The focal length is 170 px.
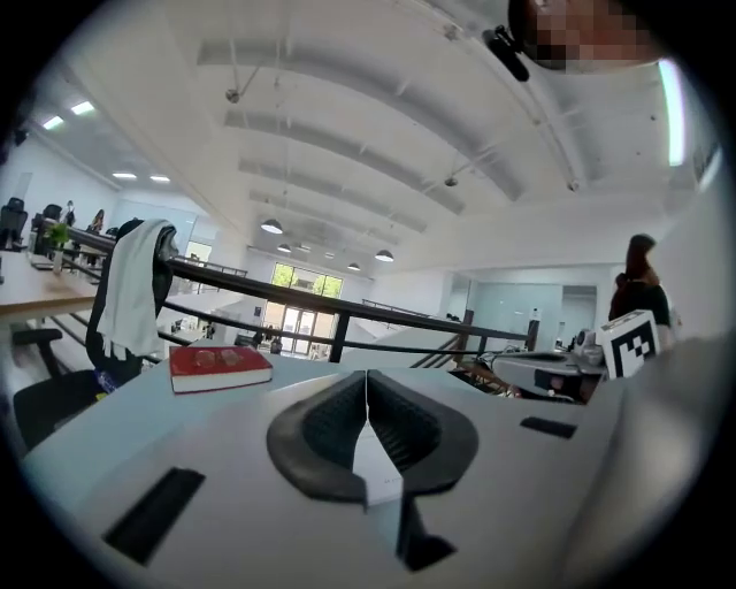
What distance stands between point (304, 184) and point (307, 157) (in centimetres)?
89.0

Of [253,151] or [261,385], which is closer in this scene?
[261,385]

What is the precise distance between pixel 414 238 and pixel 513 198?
363.6cm

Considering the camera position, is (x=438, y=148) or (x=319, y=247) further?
(x=319, y=247)

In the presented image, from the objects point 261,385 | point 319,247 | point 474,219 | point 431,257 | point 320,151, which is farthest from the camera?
point 319,247

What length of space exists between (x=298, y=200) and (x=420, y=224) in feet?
13.15

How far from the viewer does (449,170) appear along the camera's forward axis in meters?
2.90

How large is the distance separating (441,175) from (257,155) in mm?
4304

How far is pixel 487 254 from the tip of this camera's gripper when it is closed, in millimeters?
4393

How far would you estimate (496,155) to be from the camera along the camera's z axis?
2.06 m

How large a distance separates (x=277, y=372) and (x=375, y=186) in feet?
14.91

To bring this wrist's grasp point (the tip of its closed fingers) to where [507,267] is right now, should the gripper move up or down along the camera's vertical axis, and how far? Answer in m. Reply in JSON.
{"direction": "up", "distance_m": 0.508}

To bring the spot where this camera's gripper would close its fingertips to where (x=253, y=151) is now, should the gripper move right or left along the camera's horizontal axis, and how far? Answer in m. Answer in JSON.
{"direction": "left", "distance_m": 2.680}

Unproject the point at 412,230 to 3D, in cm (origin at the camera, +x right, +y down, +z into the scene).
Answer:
(154.6, -203.7, 570.9)

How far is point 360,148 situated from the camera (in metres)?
2.89

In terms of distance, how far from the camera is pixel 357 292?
25.419 feet

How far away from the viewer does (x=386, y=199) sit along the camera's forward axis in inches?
175.87

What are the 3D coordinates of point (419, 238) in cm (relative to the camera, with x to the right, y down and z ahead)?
(181.6, -179.0, 582.0)

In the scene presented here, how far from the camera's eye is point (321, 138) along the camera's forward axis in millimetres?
2673

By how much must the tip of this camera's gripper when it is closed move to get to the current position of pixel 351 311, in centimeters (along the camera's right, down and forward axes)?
(-9.9, 6.8, 86.2)

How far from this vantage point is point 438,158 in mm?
2663

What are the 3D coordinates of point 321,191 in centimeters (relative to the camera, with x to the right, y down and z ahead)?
(-122.9, -263.4, 421.5)

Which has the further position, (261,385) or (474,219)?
(474,219)

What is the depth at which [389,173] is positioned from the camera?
3.27 meters

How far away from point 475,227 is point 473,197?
761 mm

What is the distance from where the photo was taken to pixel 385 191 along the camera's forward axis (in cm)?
412.0

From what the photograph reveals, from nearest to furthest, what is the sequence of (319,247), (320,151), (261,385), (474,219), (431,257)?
1. (261,385)
2. (320,151)
3. (474,219)
4. (431,257)
5. (319,247)
